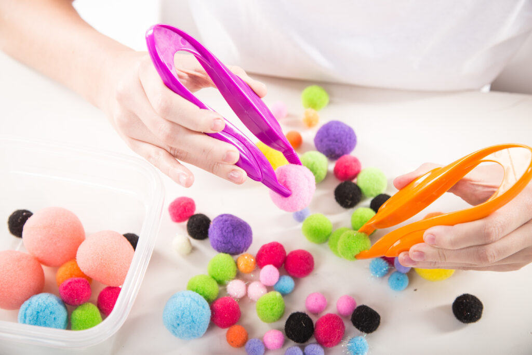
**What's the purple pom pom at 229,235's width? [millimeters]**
37 millimeters

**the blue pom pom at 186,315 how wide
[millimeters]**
Best guess: 37 millimeters.

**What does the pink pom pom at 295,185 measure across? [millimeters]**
Probably around 37 millimeters.

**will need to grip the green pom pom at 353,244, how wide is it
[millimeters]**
That'd be about 23 millimeters.

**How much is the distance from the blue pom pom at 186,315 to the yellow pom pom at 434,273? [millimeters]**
I get 200 millimeters.

